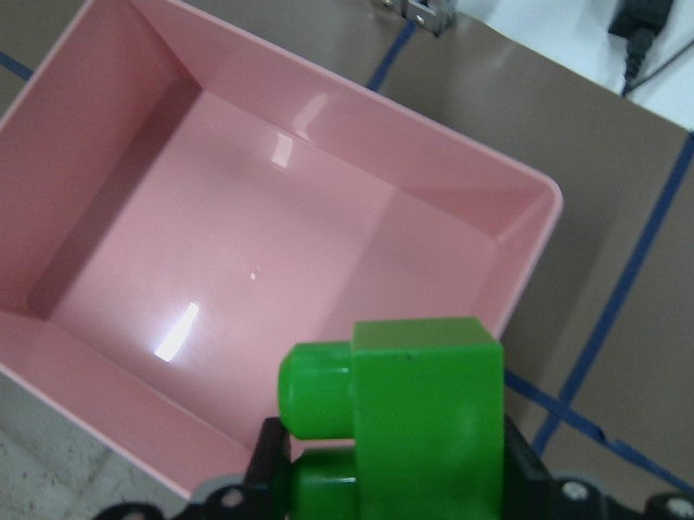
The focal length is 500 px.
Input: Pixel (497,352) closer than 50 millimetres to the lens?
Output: nope
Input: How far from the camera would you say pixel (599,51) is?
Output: 47.6 centimetres
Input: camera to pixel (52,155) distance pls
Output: 34.2 centimetres
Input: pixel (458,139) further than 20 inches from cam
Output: nope
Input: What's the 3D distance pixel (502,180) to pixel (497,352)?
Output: 19.4 centimetres
